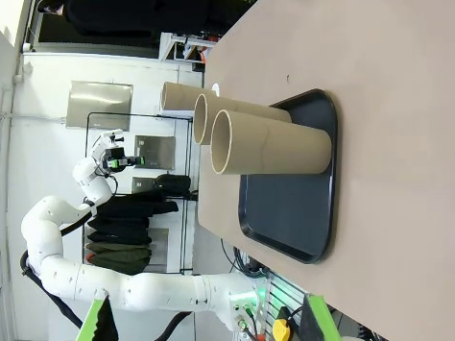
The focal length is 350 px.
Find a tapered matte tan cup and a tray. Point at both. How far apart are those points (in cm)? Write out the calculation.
Tapered matte tan cup: at (251, 144), depth ≈ 42.1 cm
Tray: at (285, 208), depth ≈ 60.2 cm
Gap across the image ≈ 11.8 cm
Depth gap = 60.2 − 42.1 = 18.1 cm
Total distance = √(gap across the image² + depth gap²) = √(11.8² + 18.1²) = 21.6 cm
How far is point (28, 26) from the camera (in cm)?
349.2
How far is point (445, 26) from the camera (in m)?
0.256
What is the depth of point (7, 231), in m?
3.904
